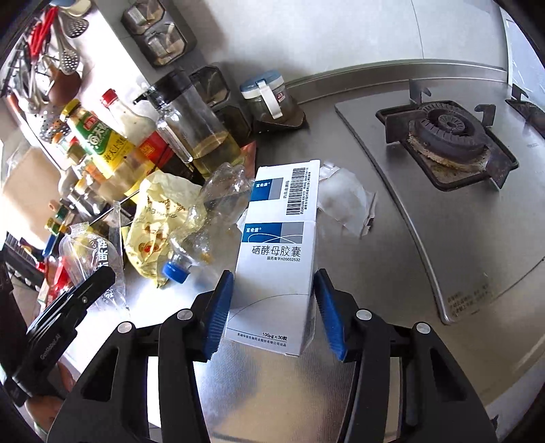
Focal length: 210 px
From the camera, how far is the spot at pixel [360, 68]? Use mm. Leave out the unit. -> 348
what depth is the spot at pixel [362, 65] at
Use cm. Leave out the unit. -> 35.1
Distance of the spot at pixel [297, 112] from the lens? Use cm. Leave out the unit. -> 37.0
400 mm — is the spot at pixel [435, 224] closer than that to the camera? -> yes
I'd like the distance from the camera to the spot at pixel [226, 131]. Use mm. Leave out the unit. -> 298
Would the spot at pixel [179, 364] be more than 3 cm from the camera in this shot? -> yes
